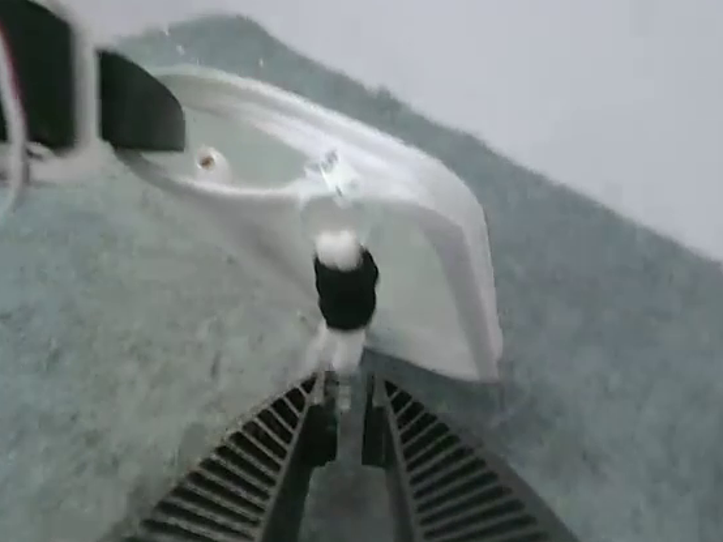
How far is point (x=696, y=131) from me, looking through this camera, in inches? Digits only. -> 16.1
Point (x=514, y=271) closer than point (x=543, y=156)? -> Yes
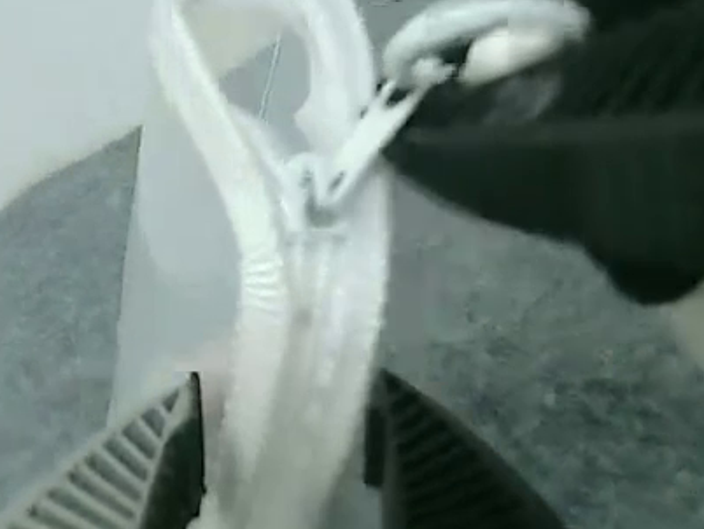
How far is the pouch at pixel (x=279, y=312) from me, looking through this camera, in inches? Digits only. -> 4.9
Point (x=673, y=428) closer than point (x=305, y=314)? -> No
